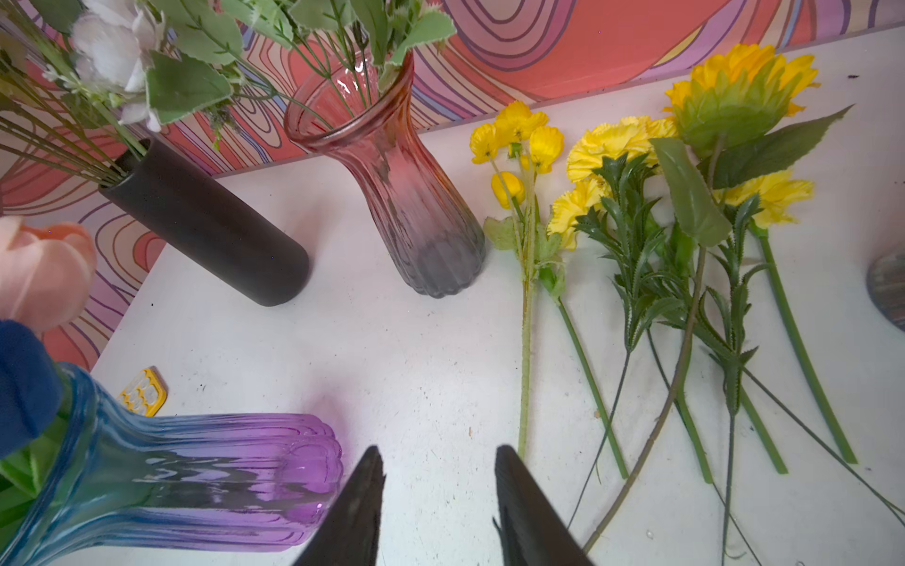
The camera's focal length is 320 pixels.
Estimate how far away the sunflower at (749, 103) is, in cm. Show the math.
Real size: about 6.4 cm
Edges: (725, 54), (764, 133)
Size in pixels = sqrt((764 - 725)^2 + (133 - 54)^2) = 88 px
Depth = focal length * real size / size in pixels = 320 * 6.4 / 88 = 23.3 cm
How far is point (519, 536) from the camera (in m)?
0.074
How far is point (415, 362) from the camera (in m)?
0.346
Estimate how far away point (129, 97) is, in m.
0.183
